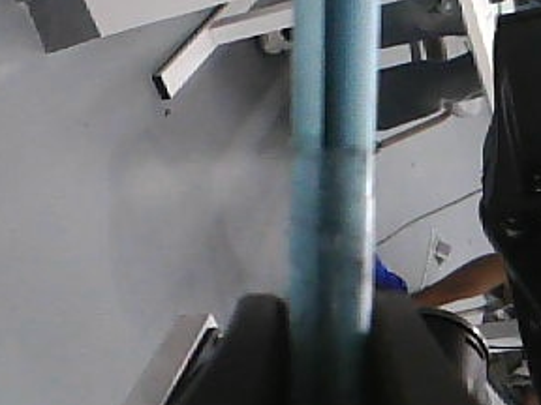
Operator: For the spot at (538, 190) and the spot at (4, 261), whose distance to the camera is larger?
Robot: The spot at (4, 261).
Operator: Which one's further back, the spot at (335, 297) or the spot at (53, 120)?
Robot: The spot at (53, 120).
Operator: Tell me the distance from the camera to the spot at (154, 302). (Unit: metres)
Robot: 1.93 meters.
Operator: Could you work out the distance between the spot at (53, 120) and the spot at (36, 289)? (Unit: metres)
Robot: 0.31 meters.
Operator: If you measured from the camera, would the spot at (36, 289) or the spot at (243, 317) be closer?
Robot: The spot at (243, 317).
